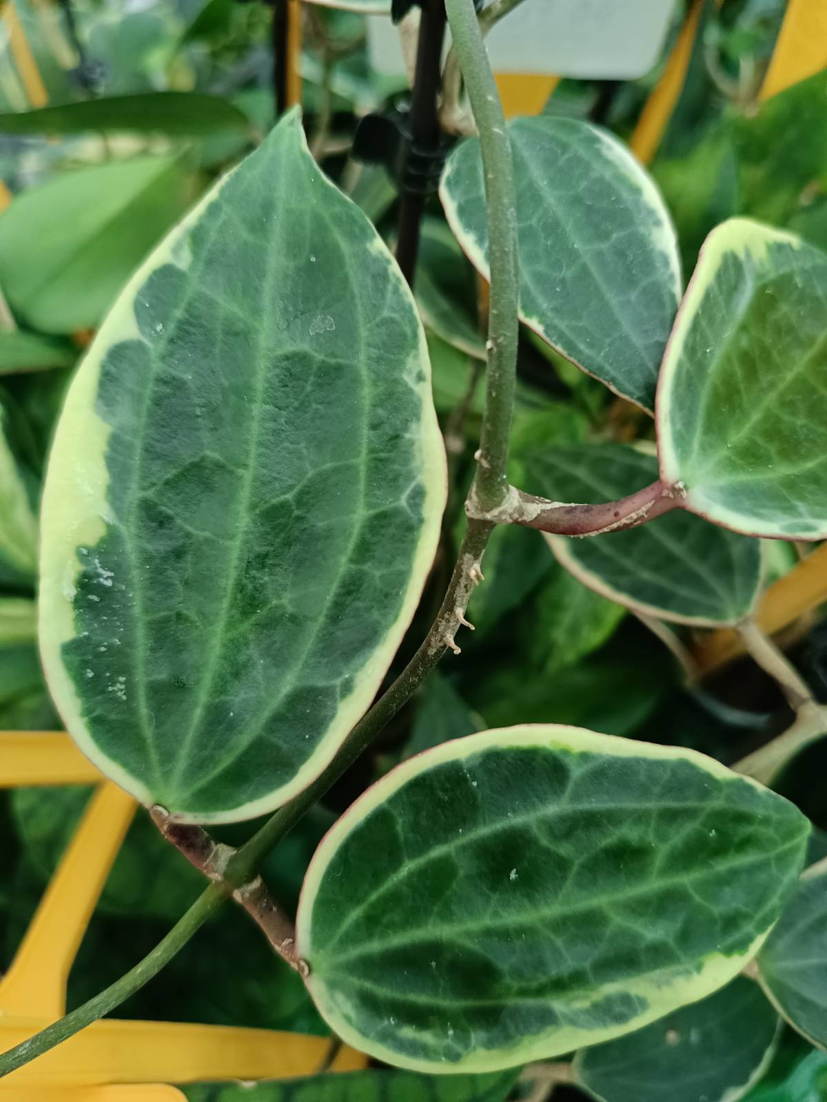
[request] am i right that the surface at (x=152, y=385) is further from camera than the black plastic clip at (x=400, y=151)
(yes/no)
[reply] No
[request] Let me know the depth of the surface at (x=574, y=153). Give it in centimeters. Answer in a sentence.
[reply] I'd estimate 20.5 cm.
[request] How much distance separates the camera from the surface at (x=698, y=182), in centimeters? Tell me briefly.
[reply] Estimated at 25.1 cm.
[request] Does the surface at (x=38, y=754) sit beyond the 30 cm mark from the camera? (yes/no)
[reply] No
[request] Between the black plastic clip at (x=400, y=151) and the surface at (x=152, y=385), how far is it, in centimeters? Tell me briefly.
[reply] Around 9.5 cm.
